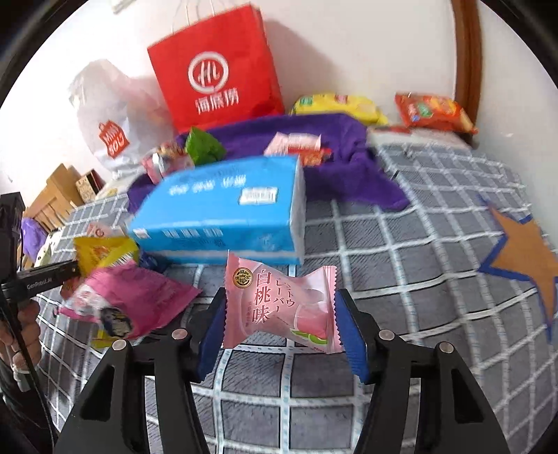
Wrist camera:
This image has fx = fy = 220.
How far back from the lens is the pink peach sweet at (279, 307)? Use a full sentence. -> The range from the camera to the pink peach sweet at (279, 307) is 99 millimetres.
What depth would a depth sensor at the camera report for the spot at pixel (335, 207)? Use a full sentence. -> From the viewpoint of this photo, the spot at pixel (335, 207) is 208 millimetres away.
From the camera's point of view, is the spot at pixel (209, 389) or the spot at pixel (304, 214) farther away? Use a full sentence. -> Between the spot at pixel (304, 214) and the spot at pixel (209, 389), the greater distance from the camera belongs to the spot at pixel (304, 214).
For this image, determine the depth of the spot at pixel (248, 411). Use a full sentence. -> From the viewpoint of this photo, the spot at pixel (248, 411) is 98 millimetres away.
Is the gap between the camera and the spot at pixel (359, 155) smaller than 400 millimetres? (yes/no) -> Yes.
